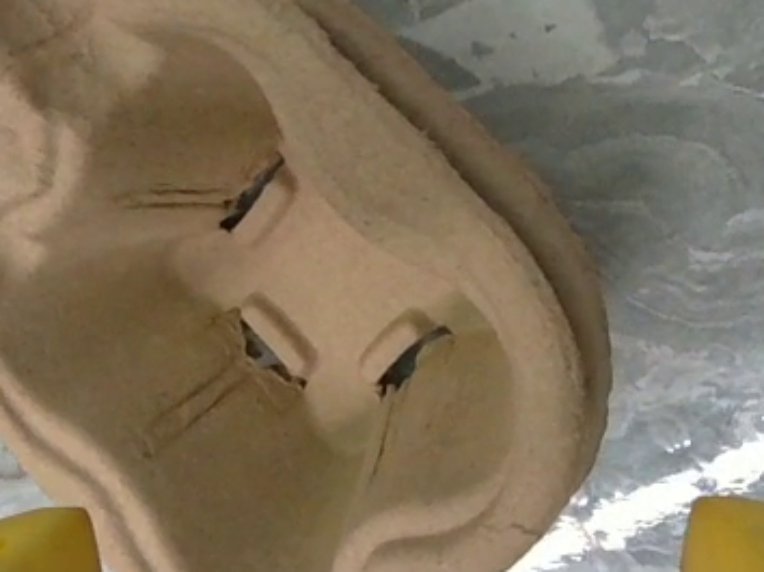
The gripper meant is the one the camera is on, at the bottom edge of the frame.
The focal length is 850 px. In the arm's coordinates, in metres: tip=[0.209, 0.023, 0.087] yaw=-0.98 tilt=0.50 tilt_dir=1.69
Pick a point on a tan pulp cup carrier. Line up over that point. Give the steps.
Tan pulp cup carrier: pixel (281, 322)
Going straight down, the gripper lands at: (471, 446)
Error right in the picture ≈ -0.055 m
Error up in the picture ≈ -0.002 m
Picture right, in the arm's axes = (cos(yaw), sin(yaw)) = (cos(-0.98), sin(-0.98)) = (0.557, -0.830)
Picture up, in the arm's axes = (-sin(yaw), cos(yaw)) = (0.830, 0.557)
Move = error right × picture right + error up × picture up = -0.055 × (0.557, -0.830) + (-0.002) × (0.830, 0.557) = (-0.032, 0.045) m
New position = tip + move = (0.209, 0.023) + (-0.032, 0.045) = (0.177, 0.068) m
Length of the move = √((-0.032)² + 0.045²) = 0.055 m
Lined up already (within 0.02 m)? 0.055 ≥ 0.02, so no
